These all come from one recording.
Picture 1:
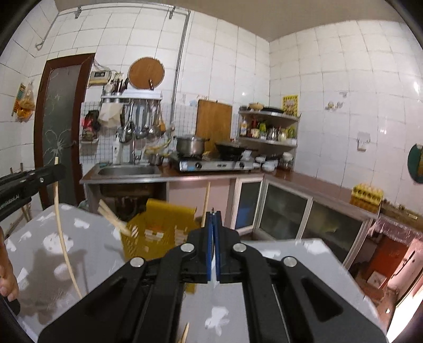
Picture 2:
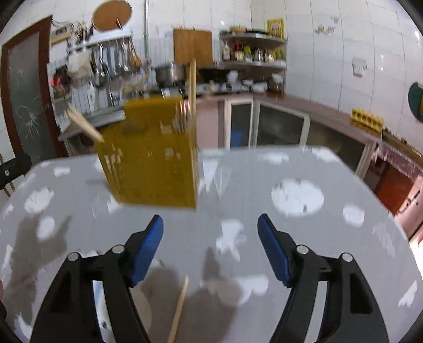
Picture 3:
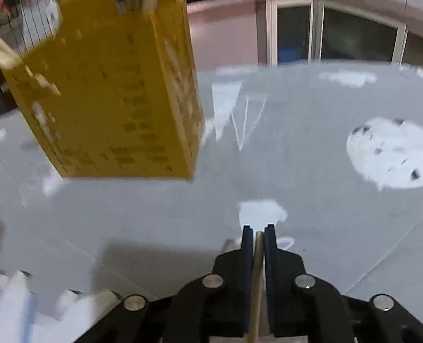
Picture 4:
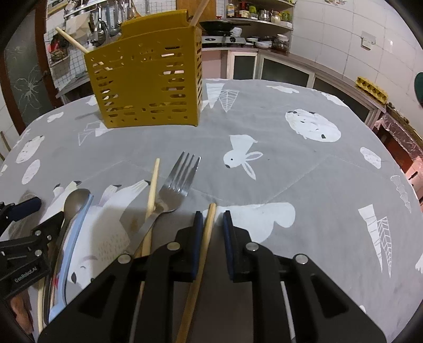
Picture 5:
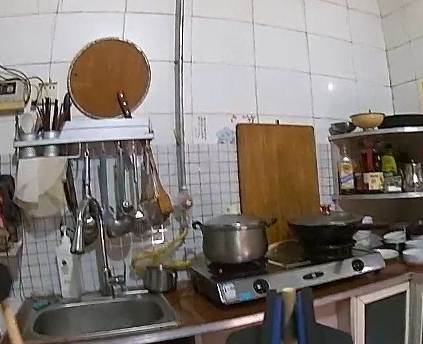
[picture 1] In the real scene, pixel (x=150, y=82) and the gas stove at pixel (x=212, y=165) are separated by 1.01 m, point to point.
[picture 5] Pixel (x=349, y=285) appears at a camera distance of 1.25 m.
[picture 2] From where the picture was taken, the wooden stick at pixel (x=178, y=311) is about 0.13 m away.
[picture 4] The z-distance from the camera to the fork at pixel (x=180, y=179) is 0.14 m.
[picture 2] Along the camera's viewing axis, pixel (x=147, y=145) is 0.21 m out.
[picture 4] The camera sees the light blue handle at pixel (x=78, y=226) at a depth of 0.11 m.
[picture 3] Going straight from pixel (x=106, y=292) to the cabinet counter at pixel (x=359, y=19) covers 1.33 m.
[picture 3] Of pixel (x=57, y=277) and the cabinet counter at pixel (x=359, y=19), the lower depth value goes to pixel (x=57, y=277).
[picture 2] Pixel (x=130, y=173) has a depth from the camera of 0.23 m.
